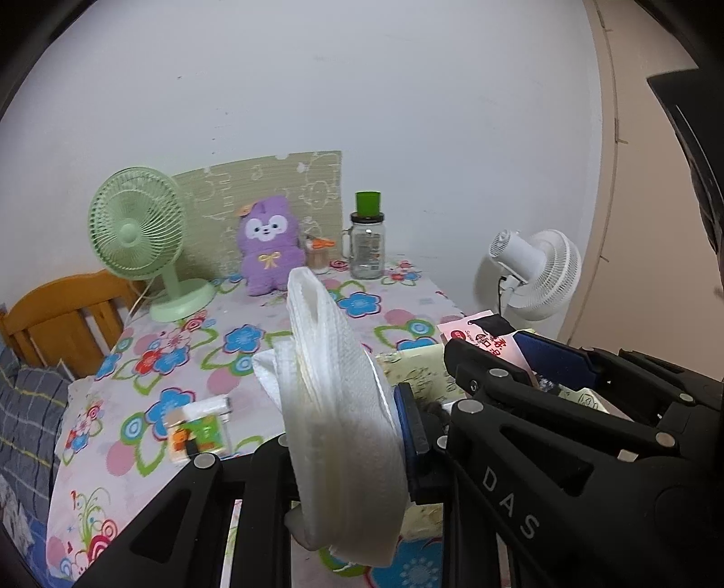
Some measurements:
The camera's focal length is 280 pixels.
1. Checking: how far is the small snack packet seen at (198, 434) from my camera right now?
248 mm
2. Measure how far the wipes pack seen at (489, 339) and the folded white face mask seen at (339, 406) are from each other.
101 mm
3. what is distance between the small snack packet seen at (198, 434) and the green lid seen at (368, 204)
497 mm
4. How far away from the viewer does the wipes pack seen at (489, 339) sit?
141 mm
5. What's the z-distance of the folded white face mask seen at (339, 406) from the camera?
73 mm
